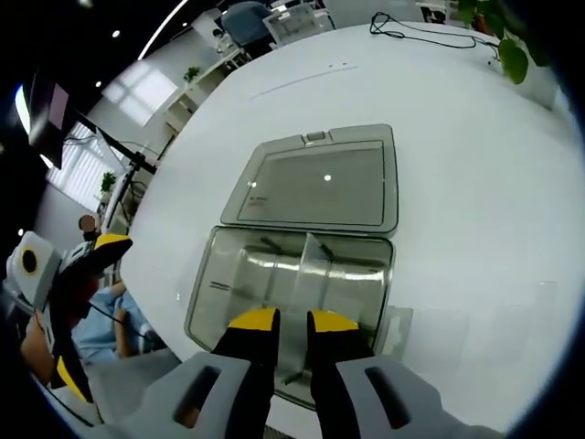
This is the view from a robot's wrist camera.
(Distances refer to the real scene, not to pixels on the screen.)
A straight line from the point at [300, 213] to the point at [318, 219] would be 0.019m long.
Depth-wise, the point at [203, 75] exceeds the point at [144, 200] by 1.915m.
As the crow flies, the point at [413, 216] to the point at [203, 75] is 3.930m.
